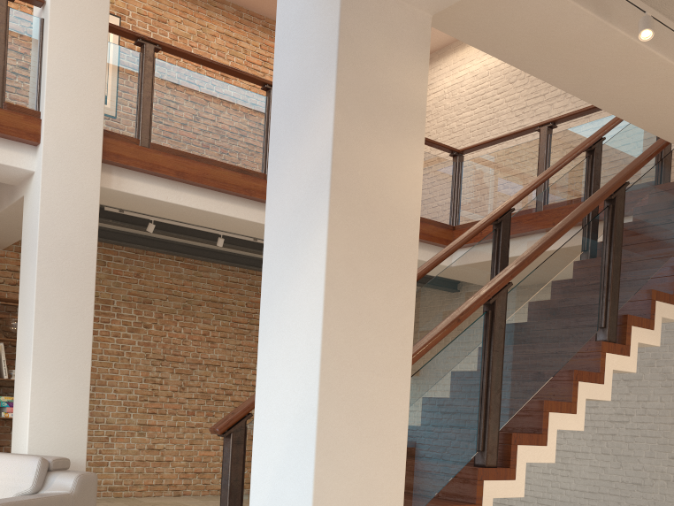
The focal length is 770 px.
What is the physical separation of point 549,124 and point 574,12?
15.1 feet

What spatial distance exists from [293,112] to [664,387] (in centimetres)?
616

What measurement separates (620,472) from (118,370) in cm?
591

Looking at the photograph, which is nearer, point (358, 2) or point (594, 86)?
point (358, 2)

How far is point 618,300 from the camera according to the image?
15.4 ft

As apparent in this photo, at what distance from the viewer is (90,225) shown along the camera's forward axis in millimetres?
6199

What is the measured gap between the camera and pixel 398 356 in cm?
300

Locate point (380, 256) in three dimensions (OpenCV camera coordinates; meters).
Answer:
(0.17, 0.02, 3.01)

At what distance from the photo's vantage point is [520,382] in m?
4.15

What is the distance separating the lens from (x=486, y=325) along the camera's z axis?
404 cm

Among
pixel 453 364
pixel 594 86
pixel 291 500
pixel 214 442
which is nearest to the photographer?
pixel 291 500

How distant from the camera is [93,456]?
8.86m

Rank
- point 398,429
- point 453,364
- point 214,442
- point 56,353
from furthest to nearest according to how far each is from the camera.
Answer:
point 214,442, point 56,353, point 453,364, point 398,429

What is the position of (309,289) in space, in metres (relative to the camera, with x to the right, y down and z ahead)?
(-0.10, 0.14, 2.91)

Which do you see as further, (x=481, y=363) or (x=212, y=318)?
(x=212, y=318)

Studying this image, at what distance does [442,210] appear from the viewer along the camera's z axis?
28.5ft

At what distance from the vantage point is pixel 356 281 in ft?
9.60

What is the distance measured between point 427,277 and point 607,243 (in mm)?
5535

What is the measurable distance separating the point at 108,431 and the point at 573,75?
6988 millimetres

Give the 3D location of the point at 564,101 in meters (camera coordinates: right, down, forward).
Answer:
(2.71, -1.75, 9.74)

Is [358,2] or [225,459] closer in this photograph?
[358,2]

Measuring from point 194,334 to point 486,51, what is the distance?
683 centimetres

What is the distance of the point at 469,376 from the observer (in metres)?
3.92
